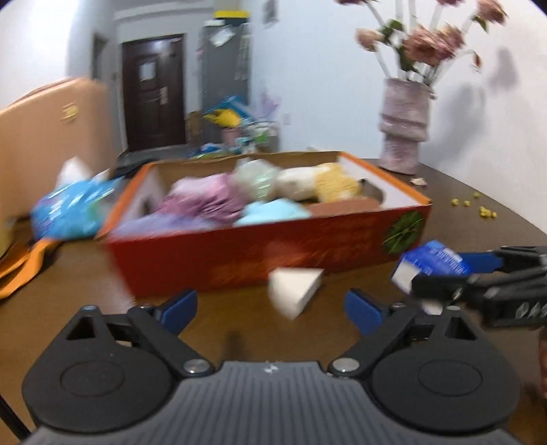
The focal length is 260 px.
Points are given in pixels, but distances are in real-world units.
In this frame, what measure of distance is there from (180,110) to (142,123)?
733 mm

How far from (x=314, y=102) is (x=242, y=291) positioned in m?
1.447

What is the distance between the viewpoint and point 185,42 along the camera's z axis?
3.401 meters

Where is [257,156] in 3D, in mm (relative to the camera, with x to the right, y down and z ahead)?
(-25, -115, 400)

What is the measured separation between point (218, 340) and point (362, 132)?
110.0 cm

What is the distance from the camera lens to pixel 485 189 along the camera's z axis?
1.706ft

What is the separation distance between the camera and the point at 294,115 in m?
1.684

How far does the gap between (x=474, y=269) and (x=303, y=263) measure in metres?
0.160

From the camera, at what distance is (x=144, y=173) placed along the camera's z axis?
0.315m

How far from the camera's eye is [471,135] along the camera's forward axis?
1.725ft

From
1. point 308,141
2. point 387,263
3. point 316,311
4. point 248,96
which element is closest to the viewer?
point 316,311

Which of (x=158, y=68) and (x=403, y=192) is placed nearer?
(x=403, y=192)

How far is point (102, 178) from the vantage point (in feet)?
1.004

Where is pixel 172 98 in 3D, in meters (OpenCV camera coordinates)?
(-1.777, -2.309, 3.866)

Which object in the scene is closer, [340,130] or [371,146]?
[371,146]

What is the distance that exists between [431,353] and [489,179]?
726 mm

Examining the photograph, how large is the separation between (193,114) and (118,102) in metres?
1.456

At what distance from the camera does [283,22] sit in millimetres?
1499

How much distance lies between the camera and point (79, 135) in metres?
0.320

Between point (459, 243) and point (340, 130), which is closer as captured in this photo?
point (459, 243)

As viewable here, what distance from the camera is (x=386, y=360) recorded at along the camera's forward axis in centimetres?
5.8

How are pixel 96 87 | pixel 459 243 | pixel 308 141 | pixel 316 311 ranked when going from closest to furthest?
pixel 316 311, pixel 459 243, pixel 96 87, pixel 308 141

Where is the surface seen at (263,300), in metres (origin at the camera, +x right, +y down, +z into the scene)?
(-0.008, 0.064, 0.222)
